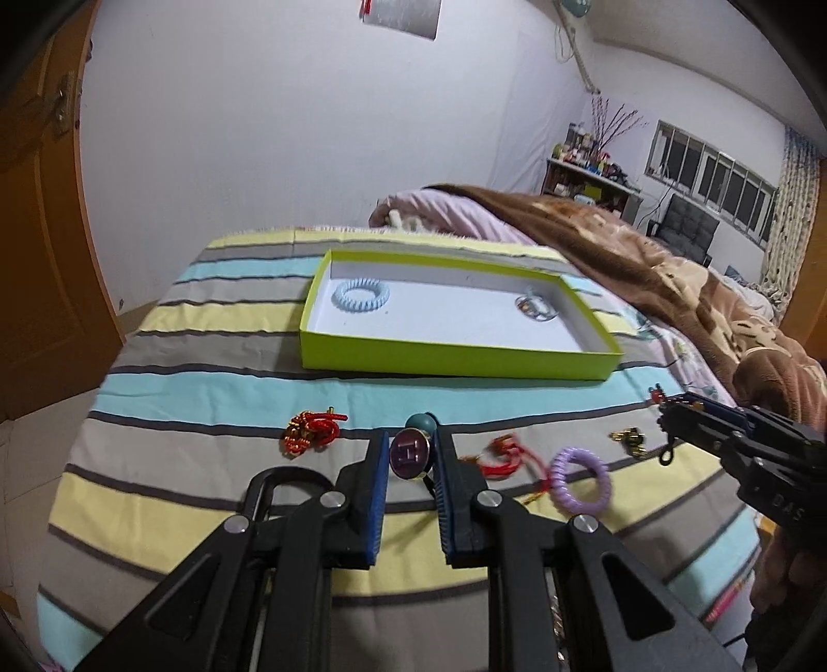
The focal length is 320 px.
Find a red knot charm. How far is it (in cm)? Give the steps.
Pixel: (310, 432)
Edge pixels: (308, 411), (320, 449)
Apparent span = √((320 - 308)² + (449 - 411)²) = 40 px
Physical span ≈ 2.4 cm
Distance = focal length × physical span / apparent span = 320 × 2.4 / 40 = 19.2 cm
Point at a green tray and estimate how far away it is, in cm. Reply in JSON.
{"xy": [455, 357], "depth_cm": 22.4}
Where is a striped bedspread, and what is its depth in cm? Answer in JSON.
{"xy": [207, 393], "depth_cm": 19.2}
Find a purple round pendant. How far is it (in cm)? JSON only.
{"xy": [410, 453], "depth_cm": 10.8}
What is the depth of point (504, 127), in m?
1.506
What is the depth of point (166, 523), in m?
0.119
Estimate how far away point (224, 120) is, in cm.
74.6
